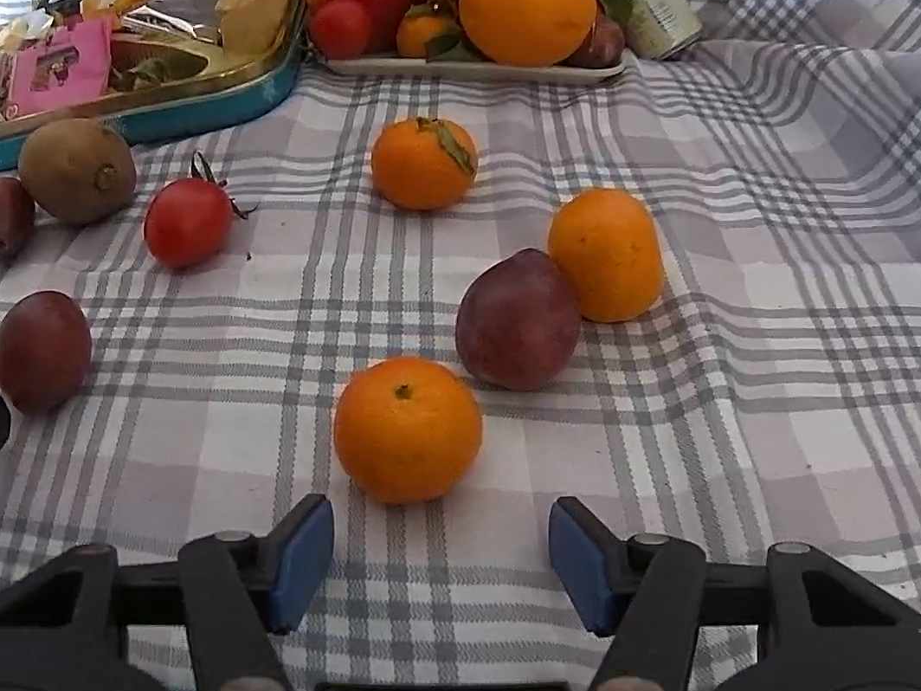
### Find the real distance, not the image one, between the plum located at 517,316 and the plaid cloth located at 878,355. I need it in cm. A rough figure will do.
15 cm

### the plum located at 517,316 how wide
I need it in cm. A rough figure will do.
4 cm

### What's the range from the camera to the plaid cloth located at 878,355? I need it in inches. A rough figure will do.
8 in

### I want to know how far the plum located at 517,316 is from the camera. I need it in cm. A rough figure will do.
19 cm

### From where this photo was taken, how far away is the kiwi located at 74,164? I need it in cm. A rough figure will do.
24 cm

